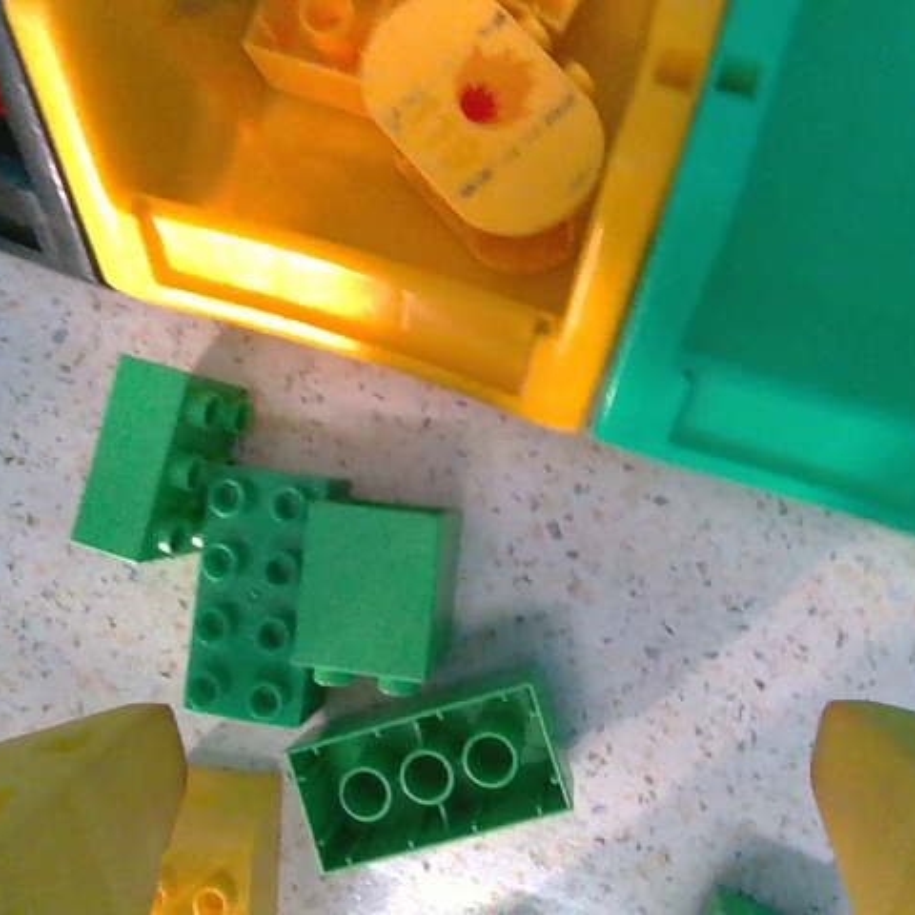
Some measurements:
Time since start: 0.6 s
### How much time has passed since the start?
0.6 s

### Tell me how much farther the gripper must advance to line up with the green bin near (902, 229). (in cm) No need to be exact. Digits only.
12

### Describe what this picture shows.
Green toy building bricks lie on a speckled surface next to a yellow bin holding yellow pieces and a green bin, with gripper fingers at the bottom edge.

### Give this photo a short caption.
Toy bricks beside colored bins

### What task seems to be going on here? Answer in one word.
Sorting

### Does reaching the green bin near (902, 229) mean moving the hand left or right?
right

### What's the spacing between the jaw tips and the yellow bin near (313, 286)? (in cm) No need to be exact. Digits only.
11

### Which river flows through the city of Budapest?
The Danube

